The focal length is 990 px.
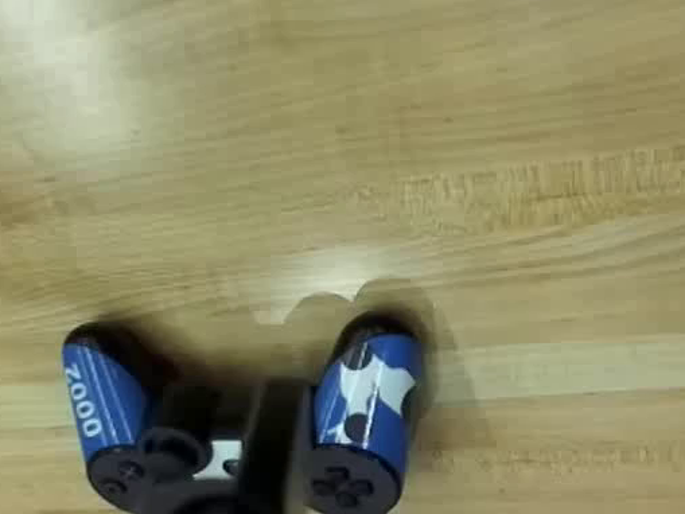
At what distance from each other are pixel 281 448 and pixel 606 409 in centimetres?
29.8

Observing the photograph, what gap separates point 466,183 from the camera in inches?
14.44

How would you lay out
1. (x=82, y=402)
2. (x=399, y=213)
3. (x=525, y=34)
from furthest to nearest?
(x=82, y=402)
(x=399, y=213)
(x=525, y=34)

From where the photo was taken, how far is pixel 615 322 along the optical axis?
0.382m

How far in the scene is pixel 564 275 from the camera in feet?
1.236

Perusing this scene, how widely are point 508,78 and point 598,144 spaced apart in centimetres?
4.0

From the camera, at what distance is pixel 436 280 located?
39.0 cm

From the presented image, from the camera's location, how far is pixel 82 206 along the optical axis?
1.341 ft

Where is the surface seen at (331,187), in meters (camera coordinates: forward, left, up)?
(0.380, 0.004, 0.026)

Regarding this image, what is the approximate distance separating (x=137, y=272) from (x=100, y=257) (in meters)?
0.017

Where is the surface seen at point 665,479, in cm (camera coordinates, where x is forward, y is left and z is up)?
(41.3, -13.9, -9.6)

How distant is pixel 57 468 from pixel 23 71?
20.4 centimetres

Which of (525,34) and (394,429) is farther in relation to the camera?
(394,429)

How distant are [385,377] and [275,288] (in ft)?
0.201

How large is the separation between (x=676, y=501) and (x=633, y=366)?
7.4cm

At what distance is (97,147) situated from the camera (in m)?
0.394

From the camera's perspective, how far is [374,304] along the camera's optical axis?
40.2 centimetres

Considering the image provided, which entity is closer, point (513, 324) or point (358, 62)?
point (358, 62)

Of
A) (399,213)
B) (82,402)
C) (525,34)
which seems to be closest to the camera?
(525,34)

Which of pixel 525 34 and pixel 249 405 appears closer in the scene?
pixel 525 34

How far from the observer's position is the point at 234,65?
0.364 m

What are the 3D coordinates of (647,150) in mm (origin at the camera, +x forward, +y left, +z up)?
(345, -108, 38)

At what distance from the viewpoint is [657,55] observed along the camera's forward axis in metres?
0.329
